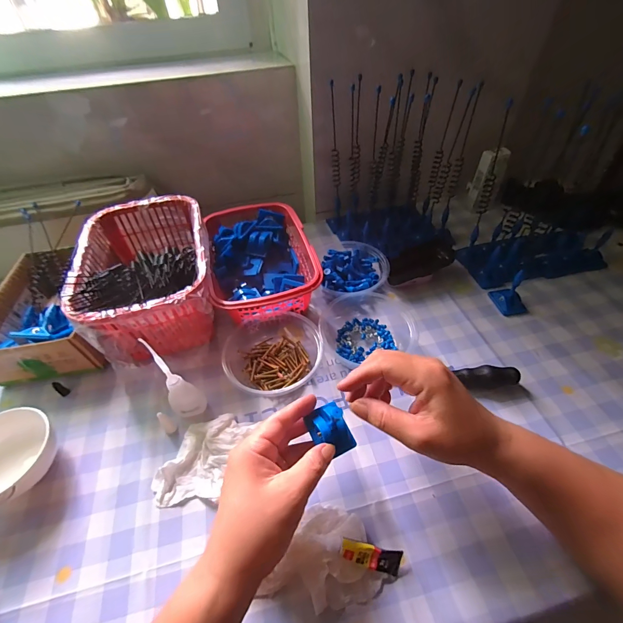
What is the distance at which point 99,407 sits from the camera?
388 millimetres

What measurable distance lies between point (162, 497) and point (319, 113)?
0.537 metres

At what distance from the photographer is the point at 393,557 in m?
0.270

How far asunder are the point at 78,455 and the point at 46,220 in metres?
0.350

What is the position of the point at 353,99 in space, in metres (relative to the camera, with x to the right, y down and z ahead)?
(0.063, -0.316, 0.483)

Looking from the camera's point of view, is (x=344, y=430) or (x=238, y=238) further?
(x=238, y=238)

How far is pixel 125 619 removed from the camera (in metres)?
0.260

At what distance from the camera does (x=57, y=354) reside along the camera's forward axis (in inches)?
14.86

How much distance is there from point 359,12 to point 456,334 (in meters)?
0.448

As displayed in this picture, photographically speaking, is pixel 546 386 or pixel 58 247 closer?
pixel 546 386

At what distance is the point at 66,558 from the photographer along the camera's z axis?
11.40 inches

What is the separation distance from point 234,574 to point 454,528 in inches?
7.86

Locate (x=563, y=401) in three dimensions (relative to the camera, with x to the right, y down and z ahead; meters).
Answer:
(0.281, 0.100, 0.362)

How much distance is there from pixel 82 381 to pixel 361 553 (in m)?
0.379

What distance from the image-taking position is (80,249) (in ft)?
1.332

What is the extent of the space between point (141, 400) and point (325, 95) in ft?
1.596

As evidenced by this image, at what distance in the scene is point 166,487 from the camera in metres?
0.320

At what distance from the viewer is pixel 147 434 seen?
0.360m

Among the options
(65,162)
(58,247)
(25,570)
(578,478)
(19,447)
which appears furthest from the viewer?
(65,162)

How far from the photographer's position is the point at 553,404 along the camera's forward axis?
360 mm

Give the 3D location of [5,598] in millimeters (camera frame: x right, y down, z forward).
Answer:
(-257, 241, 272)

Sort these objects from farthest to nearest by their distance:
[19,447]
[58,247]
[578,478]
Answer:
[58,247] → [19,447] → [578,478]

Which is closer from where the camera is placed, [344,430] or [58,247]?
[344,430]
